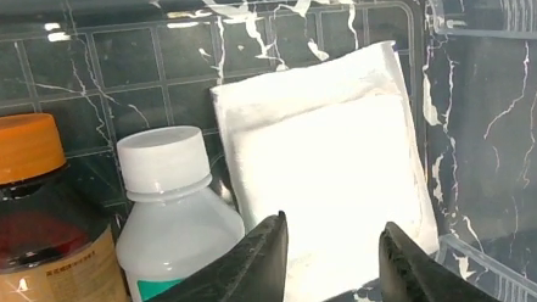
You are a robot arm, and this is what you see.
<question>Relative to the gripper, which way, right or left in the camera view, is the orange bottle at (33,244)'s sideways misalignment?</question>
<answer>left</answer>
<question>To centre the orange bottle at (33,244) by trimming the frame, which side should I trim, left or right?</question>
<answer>right</answer>
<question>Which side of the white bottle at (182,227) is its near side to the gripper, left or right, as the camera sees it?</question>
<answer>right</answer>
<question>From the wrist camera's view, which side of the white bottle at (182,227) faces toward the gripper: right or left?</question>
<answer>right</answer>
